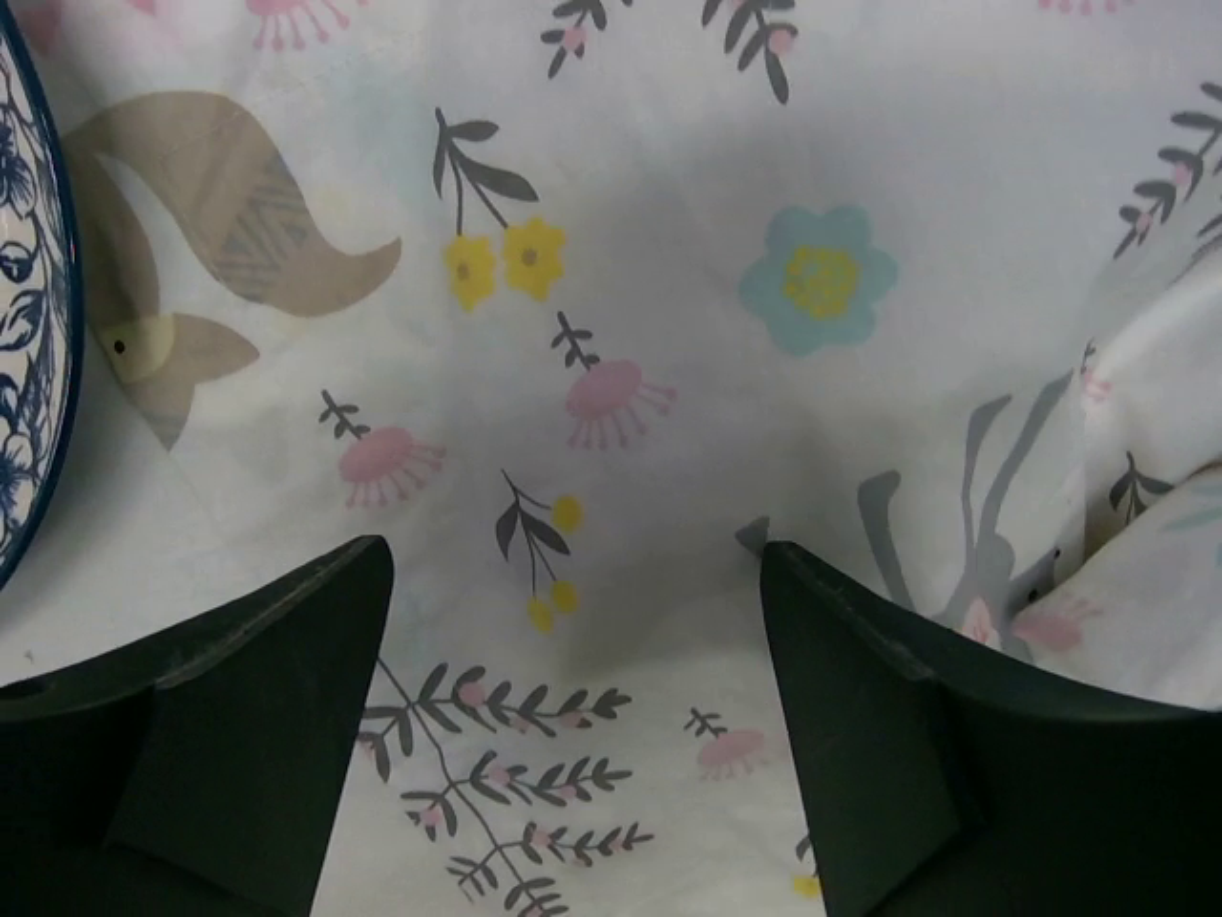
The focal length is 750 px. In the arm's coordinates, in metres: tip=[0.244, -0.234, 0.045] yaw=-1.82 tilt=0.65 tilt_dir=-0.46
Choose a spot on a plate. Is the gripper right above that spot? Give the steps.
Plate: pixel (41, 258)
Going straight down, the gripper lands at: (562, 515)
Gap right in the picture ~ -0.095 m
Gap up in the picture ~ 0.058 m
Picture right, in the arm's axes = (cos(yaw), sin(yaw)) = (cos(-1.82), sin(-1.82)) = (-0.247, -0.969)
Picture up, in the arm's axes = (-sin(yaw), cos(yaw)) = (0.969, -0.247)
Move = gap right * picture right + gap up * picture up = -0.095 * (-0.247, -0.969) + 0.058 * (0.969, -0.247) = (0.080, 0.078) m
Target = tip + move = (0.244, -0.234) + (0.080, 0.078) = (0.324, -0.156) m
Length of the move = sqrt(0.080**2 + 0.078**2) = 0.112 m
Lined up (within 0.02 m)? 0.112 >= 0.02, so no
